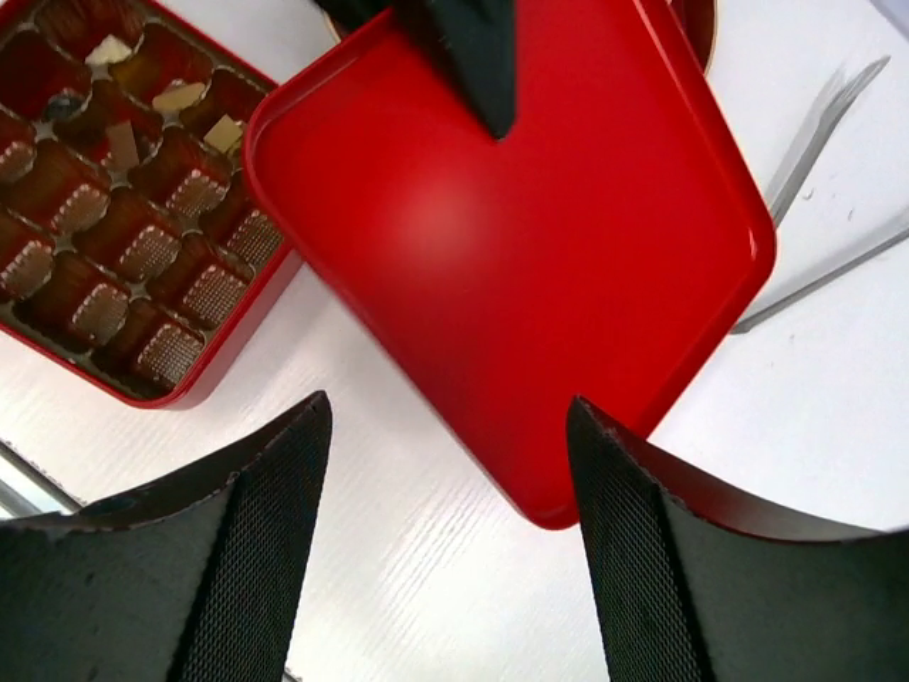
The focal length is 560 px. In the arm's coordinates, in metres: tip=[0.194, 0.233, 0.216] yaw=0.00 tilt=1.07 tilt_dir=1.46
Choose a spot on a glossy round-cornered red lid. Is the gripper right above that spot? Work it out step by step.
Glossy round-cornered red lid: at (583, 255)
Going straight down, the gripper lands at: (388, 427)
Error right in the picture ~ 0.064 m
Error up in the picture ~ 0.066 m
Picture right, in the arm's axes = (cos(yaw), sin(yaw)) = (cos(0.00), sin(0.00)) = (1.000, 0.000)
Picture up, in the arm's axes = (-sin(yaw), cos(yaw)) = (0.000, 1.000)
Move = error right * picture right + error up * picture up = 0.064 * (1.000, 0.000) + 0.066 * (0.000, 1.000) = (0.064, 0.066) m
New position = tip + move = (0.194, 0.233) + (0.064, 0.066) = (0.258, 0.299) m
Length of the move = sqrt(0.064**2 + 0.066**2) = 0.092 m
Lined up (within 0.02 m)? 0.092 >= 0.02, so no
